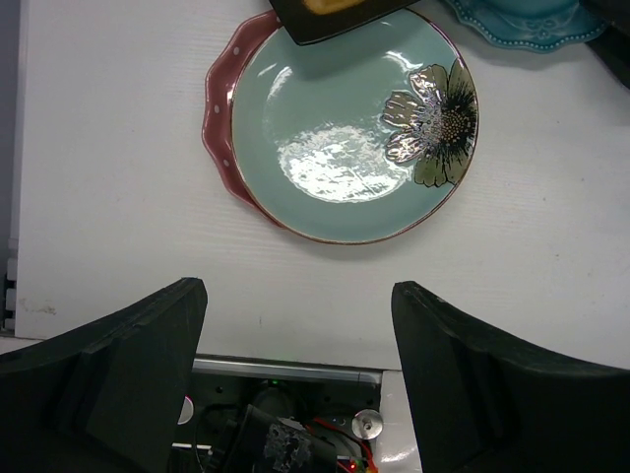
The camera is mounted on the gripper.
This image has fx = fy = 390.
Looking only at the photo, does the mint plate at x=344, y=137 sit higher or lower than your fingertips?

higher

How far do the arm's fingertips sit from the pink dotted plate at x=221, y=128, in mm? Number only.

212

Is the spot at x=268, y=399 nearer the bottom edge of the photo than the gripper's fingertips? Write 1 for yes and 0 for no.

1

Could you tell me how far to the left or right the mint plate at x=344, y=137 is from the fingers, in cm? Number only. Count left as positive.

-3.1

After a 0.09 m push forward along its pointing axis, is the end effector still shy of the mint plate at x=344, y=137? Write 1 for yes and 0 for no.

1

